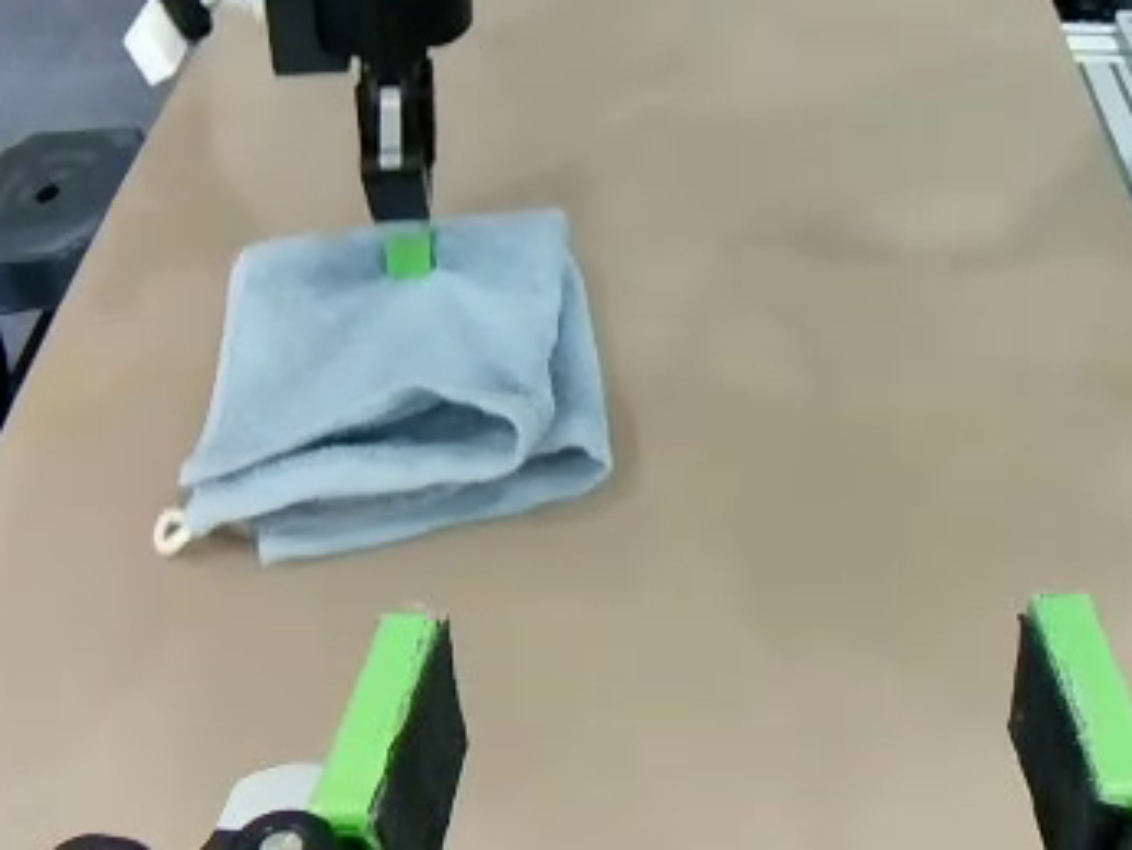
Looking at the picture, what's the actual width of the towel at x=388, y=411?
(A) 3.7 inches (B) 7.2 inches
(B) 7.2 inches
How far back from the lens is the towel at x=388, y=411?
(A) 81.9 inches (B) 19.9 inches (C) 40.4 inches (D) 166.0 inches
(B) 19.9 inches
